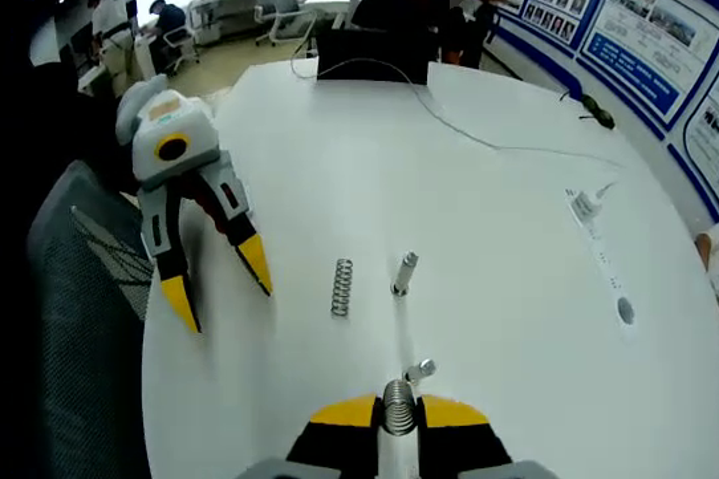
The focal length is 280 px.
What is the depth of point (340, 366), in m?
0.222
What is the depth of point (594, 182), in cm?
43.8
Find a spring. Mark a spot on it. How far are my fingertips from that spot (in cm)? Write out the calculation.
Where the fingertips would meet: pixel (408, 393), depth ≈ 12.5 cm
Spring: pixel (340, 299), depth ≈ 24.5 cm
Forward = object depth - fingertip depth = 24.5 - 12.5 = 12.0 cm
Right of the fingertips ≈ -5.8 cm
Down from the fingertips ≈ -3.2 cm
Straight-line distance = √(forward² + right² + down²) = √(12.0² + (-5.8)² + (-3.2)²) = 13.7 cm
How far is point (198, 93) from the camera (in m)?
1.654
